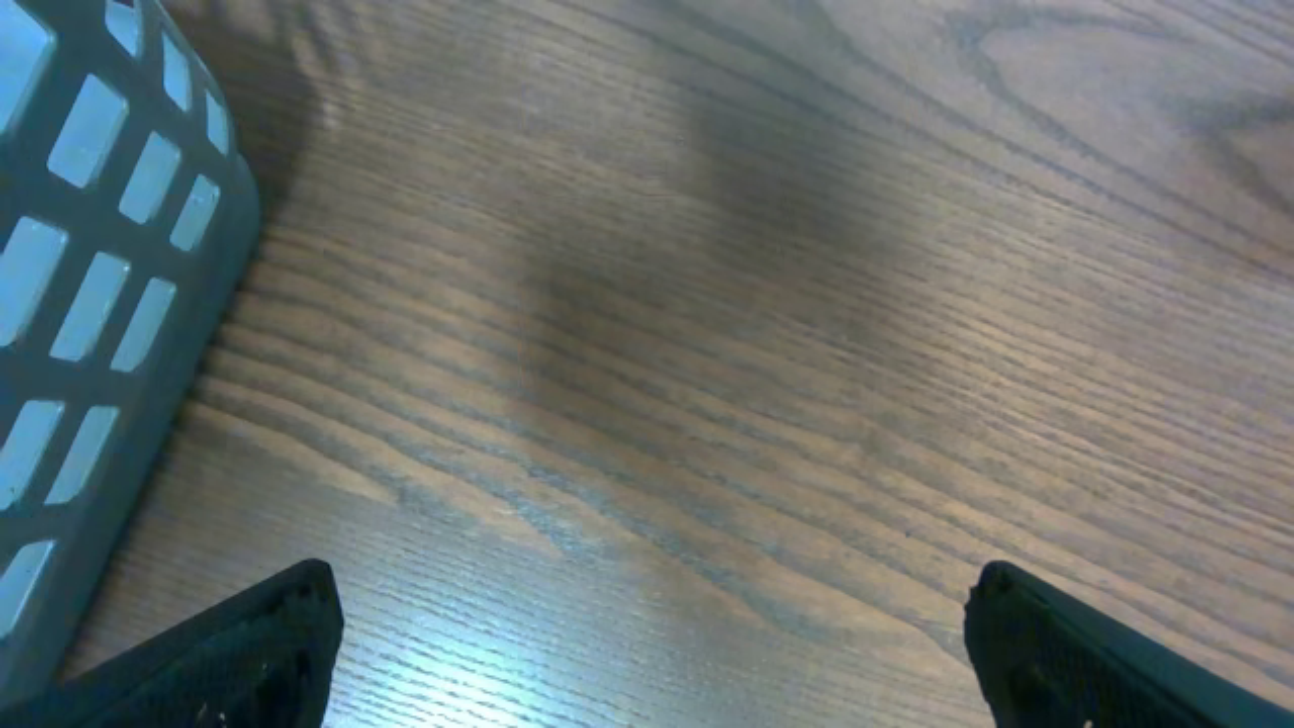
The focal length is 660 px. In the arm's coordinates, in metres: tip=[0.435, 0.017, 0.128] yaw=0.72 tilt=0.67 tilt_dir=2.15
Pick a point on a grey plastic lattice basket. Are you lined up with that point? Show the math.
Grey plastic lattice basket: pixel (128, 189)
Going straight down, the gripper lands at: (606, 539)
Error right in the image ≈ -0.119 m
Error up in the image ≈ 0.086 m
Image right, in the arm's axes = (cos(yaw), sin(yaw)) = (cos(0.72), sin(0.72)) = (0.752, 0.659)
Image up, in the arm's axes = (-sin(yaw), cos(yaw)) = (-0.659, 0.752)
Move = error right · image right + error up · image up = -0.119 · (0.752, 0.659) + 0.086 · (-0.659, 0.752) = (-0.146, -0.014) m
New position = tip + move = (0.435, 0.017) + (-0.146, -0.014) = (0.289, 0.003) m
Length of the move = √((-0.146)² + (-0.014)²) = 0.147 m
Lined up (within 0.02 m)? 0.147 ≥ 0.02, so no
